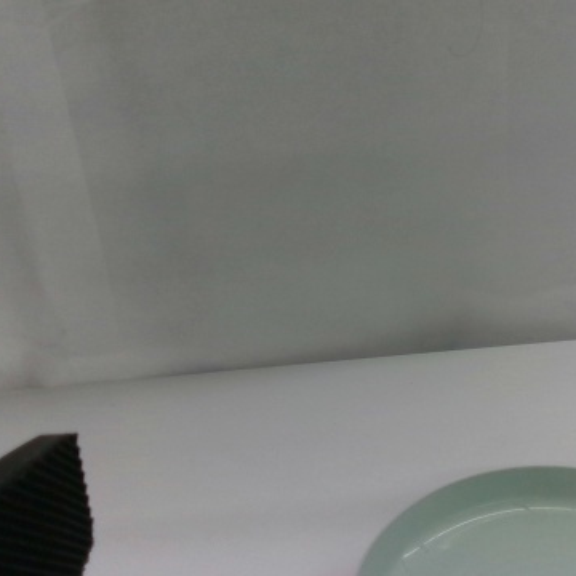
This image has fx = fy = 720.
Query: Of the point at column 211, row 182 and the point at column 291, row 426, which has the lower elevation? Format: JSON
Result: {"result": "point at column 291, row 426"}
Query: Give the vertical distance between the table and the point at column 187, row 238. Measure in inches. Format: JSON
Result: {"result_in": 4.9}
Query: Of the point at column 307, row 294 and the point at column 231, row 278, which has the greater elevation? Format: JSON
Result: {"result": "point at column 231, row 278"}
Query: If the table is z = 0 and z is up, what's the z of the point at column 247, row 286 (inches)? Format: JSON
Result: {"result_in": 3.0}
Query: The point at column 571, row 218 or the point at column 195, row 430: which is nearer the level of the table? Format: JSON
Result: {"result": "point at column 195, row 430"}
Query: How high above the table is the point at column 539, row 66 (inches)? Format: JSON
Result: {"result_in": 8.8}
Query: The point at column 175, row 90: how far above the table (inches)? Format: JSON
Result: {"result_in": 9.5}
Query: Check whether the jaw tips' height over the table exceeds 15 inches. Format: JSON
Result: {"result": false}
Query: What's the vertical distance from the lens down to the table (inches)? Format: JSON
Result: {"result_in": 10.6}
